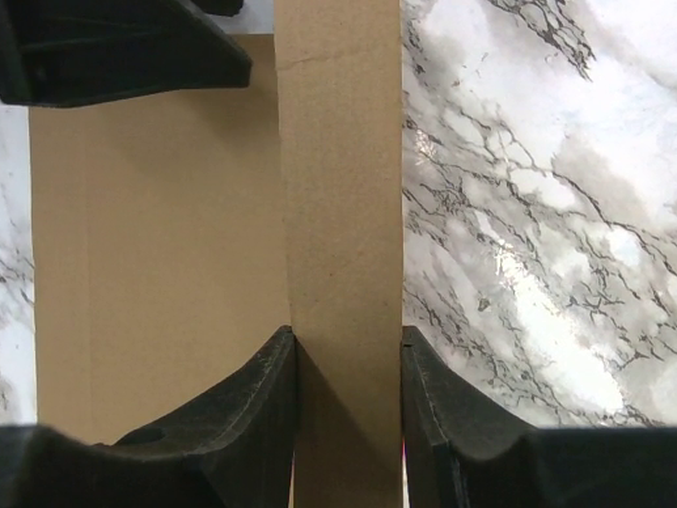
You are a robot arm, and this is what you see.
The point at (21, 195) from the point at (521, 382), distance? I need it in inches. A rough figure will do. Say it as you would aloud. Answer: Eleven inches
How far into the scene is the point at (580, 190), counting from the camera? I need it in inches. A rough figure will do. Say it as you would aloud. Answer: Nine inches
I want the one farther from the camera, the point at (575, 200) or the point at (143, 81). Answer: The point at (575, 200)
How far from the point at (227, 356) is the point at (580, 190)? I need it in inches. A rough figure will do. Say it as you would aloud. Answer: Eight inches
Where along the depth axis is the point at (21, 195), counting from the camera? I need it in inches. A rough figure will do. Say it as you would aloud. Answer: Eleven inches
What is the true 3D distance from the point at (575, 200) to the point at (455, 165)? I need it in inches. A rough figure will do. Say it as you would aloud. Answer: Two inches
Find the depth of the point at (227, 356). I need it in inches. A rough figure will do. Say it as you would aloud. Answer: Ten inches
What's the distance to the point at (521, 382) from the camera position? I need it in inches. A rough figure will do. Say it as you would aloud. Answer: Ten inches
